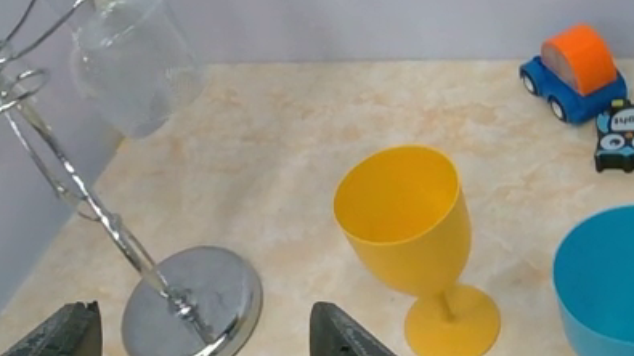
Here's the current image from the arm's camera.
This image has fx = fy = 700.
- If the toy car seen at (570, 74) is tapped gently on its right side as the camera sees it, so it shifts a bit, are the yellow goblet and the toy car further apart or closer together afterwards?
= closer together
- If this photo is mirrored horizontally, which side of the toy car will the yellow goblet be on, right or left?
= right
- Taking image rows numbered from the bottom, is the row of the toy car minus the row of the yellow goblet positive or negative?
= positive
